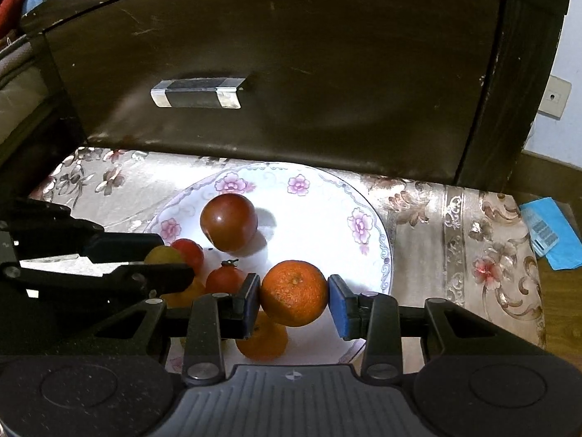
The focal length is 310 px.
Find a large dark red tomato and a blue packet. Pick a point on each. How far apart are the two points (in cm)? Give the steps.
Large dark red tomato: at (229, 222), depth ≈ 20.5 cm
Blue packet: at (550, 232), depth ≈ 51.5 cm
Difference in the image plane ≈ 62.5 cm
Depth difference = 51.5 − 20.5 = 31.0 cm
Straight-line distance = √(difference in the image plane² + depth difference²) = √(62.5² + 31.0²) = 69.8 cm
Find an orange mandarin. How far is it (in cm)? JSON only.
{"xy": [294, 294], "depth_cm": 12.5}
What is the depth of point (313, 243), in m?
0.222
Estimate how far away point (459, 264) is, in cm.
20.2
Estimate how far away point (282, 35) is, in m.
0.194
